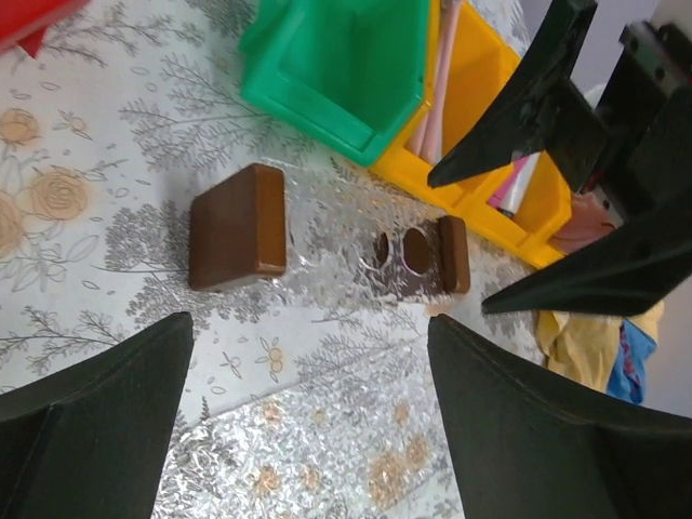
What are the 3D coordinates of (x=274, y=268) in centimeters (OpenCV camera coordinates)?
(-3.7, 0.5, 23.3)

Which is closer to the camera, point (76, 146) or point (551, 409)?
point (551, 409)

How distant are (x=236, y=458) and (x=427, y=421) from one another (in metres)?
0.194

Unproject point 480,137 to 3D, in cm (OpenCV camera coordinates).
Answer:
(7.7, -7.0, 27.1)

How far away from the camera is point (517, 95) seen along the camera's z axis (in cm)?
25.4

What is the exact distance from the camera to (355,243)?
1.279ft

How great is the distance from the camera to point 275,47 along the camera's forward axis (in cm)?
28.9

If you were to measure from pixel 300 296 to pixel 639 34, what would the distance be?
0.244m

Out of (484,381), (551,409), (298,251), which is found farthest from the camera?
(298,251)

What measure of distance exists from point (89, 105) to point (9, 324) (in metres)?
0.129

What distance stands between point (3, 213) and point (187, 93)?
13.7cm

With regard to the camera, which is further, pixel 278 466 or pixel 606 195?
pixel 278 466

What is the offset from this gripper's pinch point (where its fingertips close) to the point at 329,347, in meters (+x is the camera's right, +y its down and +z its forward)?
(-0.002, 0.046, 0.203)

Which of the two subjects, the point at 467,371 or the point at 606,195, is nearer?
the point at 467,371

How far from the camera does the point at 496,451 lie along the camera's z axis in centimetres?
9.6

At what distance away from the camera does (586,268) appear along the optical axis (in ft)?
0.709

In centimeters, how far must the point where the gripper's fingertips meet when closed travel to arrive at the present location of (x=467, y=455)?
6.0

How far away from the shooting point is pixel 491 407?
0.100m

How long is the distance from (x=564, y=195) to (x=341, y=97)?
0.267 meters

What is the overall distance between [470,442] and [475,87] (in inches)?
16.88

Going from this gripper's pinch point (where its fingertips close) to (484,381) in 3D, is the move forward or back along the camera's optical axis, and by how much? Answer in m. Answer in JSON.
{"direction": "back", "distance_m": 0.045}

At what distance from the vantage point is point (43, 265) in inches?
8.98

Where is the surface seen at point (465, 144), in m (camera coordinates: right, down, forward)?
(0.069, -0.067, 0.275)

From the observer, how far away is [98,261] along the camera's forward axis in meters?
0.247

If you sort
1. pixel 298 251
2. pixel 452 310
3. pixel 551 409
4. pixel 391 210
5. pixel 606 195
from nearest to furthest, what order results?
pixel 551 409 → pixel 606 195 → pixel 298 251 → pixel 391 210 → pixel 452 310

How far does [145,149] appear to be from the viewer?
0.276 meters

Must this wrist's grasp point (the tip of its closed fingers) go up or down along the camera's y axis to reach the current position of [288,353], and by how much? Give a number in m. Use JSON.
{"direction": "down", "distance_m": 0.046}
